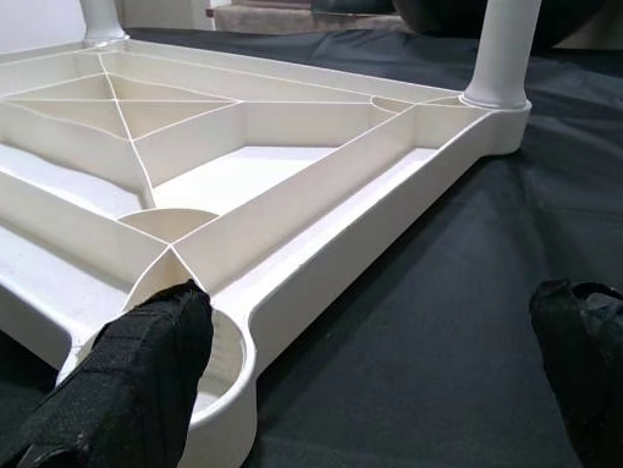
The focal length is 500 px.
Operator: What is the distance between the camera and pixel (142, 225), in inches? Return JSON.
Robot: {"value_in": 8.8}
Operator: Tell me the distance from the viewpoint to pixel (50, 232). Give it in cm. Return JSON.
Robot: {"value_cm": 25.9}
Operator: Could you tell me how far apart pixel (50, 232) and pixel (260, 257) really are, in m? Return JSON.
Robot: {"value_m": 0.108}
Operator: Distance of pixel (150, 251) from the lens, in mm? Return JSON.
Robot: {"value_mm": 200}
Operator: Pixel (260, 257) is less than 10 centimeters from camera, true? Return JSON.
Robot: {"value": false}
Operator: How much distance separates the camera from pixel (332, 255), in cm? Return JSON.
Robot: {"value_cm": 21.0}
